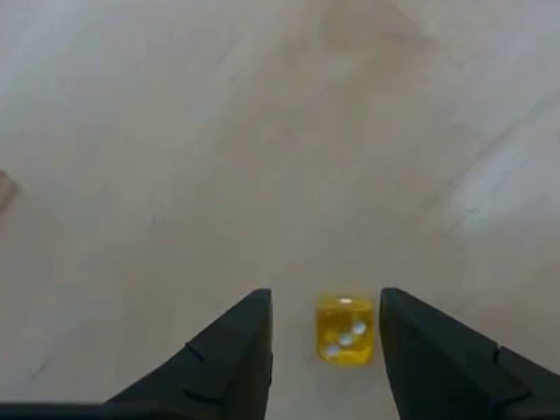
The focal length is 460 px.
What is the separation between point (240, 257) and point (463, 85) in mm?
68

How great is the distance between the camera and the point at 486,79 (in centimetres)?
10.6

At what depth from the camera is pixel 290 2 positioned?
0.11m

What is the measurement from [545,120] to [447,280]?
0.04m

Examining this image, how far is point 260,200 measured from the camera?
11.5cm

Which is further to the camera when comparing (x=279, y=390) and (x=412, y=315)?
(x=279, y=390)

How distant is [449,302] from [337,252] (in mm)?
30

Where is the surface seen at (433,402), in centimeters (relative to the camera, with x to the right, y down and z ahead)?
(2.6, 3.3, 7.7)

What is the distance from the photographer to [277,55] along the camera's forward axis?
4.35 inches

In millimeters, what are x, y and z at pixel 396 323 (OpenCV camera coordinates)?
(23, 23, 92)

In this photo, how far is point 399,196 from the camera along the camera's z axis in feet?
0.37

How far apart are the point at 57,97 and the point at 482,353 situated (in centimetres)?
11.1

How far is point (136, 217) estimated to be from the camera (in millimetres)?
119

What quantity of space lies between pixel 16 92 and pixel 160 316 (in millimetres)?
68

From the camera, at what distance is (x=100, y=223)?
120 millimetres

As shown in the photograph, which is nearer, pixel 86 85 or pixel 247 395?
pixel 247 395

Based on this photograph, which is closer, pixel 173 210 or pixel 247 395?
pixel 247 395

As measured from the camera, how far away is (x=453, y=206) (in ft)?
0.36

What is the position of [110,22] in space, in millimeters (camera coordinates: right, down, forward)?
(-41, -45, 114)

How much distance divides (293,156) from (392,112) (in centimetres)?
2.6

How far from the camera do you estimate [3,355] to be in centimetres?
12.8
